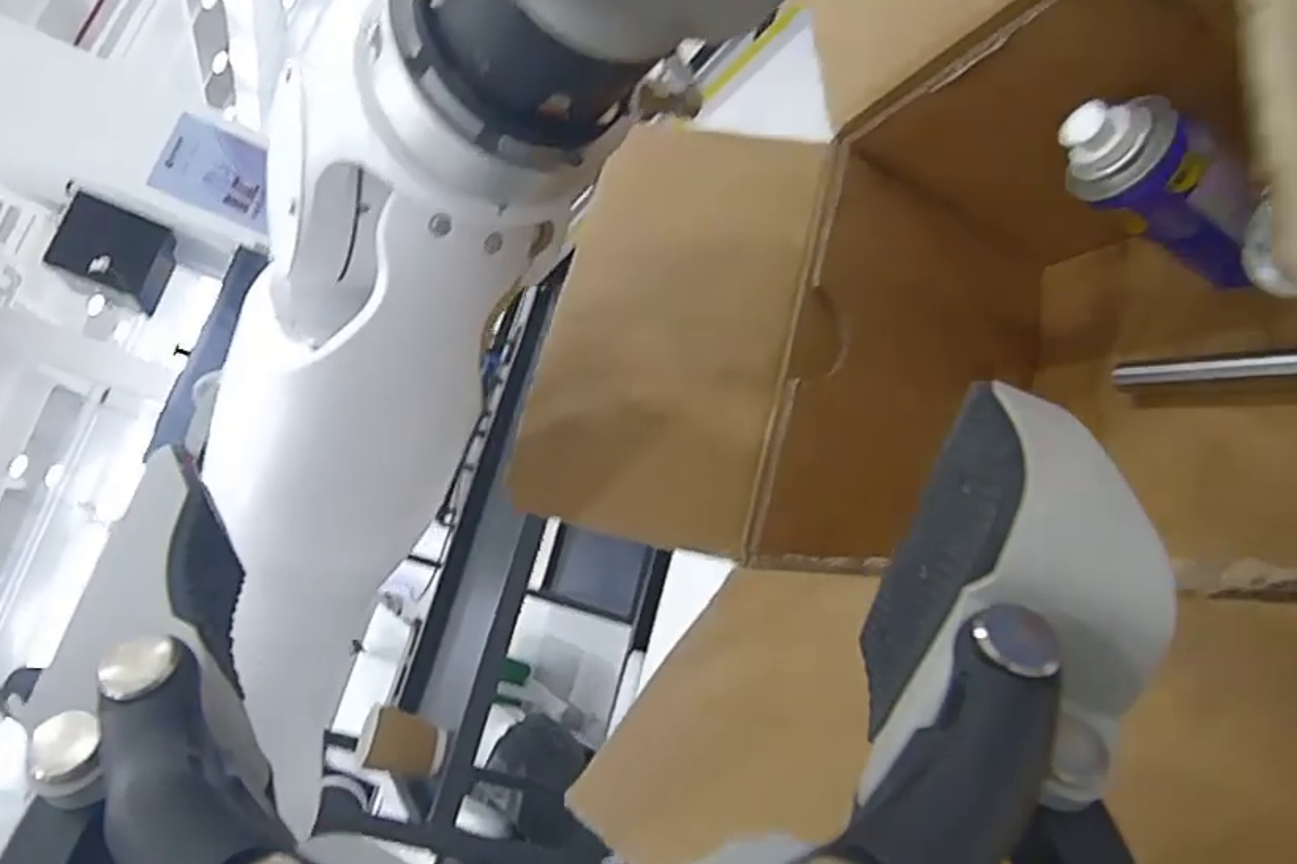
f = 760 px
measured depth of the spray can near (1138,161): 0.274 metres.
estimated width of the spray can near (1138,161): 0.044 metres.
